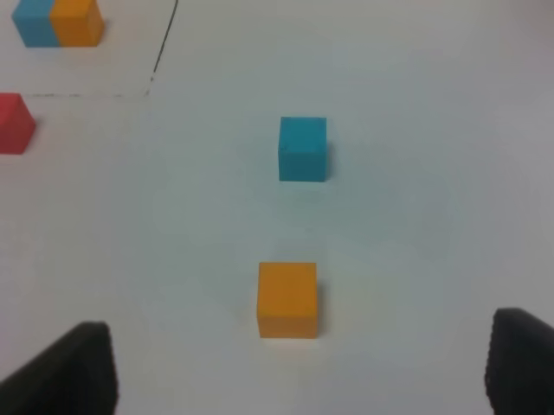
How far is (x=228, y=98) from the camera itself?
47.0 cm

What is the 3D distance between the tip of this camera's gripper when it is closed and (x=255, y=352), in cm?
21.8

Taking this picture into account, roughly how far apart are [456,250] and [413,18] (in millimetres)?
282

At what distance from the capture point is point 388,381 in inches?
12.61

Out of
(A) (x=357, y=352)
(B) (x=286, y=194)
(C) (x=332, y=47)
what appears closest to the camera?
(A) (x=357, y=352)

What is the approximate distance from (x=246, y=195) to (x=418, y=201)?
0.433ft

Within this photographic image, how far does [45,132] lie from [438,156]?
32.4 cm

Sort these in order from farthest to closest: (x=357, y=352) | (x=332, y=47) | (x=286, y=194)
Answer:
(x=332, y=47), (x=286, y=194), (x=357, y=352)

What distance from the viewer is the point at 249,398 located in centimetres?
31.2

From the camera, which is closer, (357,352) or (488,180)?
(357,352)

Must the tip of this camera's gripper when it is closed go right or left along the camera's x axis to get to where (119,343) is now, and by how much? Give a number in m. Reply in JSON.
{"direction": "left", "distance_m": 0.102}

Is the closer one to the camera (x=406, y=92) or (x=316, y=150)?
(x=316, y=150)

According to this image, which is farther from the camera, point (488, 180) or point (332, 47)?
point (332, 47)

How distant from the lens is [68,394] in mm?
97

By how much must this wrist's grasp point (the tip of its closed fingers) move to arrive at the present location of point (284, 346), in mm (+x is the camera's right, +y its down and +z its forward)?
(1, 57, 212)

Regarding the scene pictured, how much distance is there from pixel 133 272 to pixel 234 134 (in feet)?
0.486

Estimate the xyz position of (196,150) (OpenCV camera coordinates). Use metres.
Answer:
(-0.067, -0.048, 0.432)

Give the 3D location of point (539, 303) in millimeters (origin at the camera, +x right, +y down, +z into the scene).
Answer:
(173, 64, 354)

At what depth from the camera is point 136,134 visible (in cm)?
44.1

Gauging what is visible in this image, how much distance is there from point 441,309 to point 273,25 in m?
0.333

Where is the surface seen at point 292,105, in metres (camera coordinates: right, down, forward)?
(0.012, -0.091, 0.467)

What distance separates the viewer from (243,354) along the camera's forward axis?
32.9 centimetres

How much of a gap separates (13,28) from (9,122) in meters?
0.168

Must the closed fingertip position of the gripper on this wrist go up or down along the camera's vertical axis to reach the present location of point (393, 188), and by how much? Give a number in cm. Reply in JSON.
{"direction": "up", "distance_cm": 4.5}

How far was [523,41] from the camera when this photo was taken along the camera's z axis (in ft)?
1.731

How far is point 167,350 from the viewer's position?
0.329 metres

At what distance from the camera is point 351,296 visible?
35.5cm
